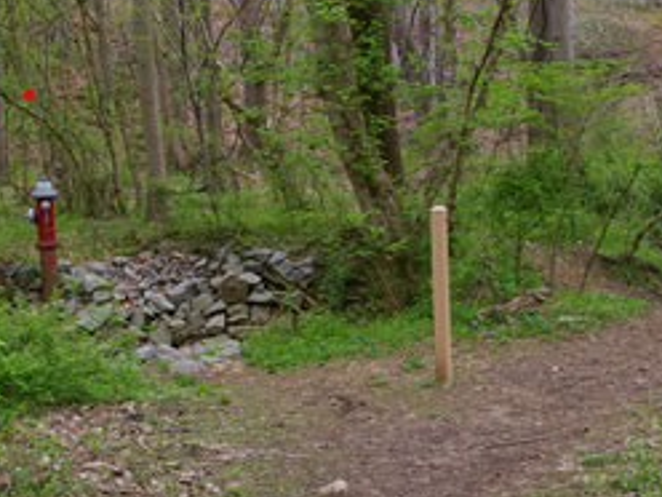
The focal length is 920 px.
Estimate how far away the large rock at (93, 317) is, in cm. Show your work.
Edge pixels: (80, 325), (112, 304)
True size ~ 39.8 cm
Apparent size = sqrt((112 - 80)**2 + (325 - 304)**2) = 38 px
Depth = focal length * true size / apparent size = 920 * 39.8 / 38 = 963.6 cm
